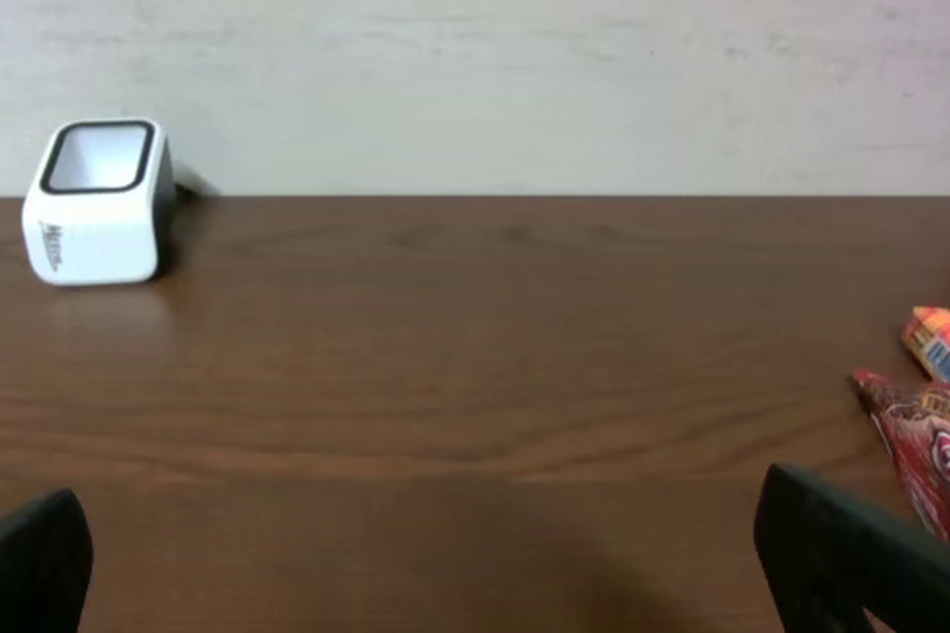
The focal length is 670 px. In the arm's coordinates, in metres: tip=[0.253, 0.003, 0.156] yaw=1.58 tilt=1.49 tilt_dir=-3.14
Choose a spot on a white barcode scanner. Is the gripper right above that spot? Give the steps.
White barcode scanner: pixel (101, 197)
Spot straight below the gripper: below the picture
Offset right in the picture ≈ -0.213 m
Offset up in the picture ≈ 0.365 m
Picture right, in the arm's axes = (cos(yaw), sin(yaw)) = (cos(1.58), sin(1.58)) = (-0.009, 1.000)
Picture up, in the arm's axes = (-sin(yaw), cos(yaw)) = (-1.000, -0.009)
Move = offset right * picture right + offset up * picture up = -0.213 * (-0.009, 1.000) + 0.365 * (-1.000, -0.009) = (-0.363, -0.216) m
Goal = tip + move = (0.253, 0.003) + (-0.363, -0.216) = (-0.110, -0.213) m
Length of the move = sqrt((-0.363)^2 + (-0.216)^2) = 0.422 m
Lined up (within 0.02 m)? 0.422 >= 0.02, so no
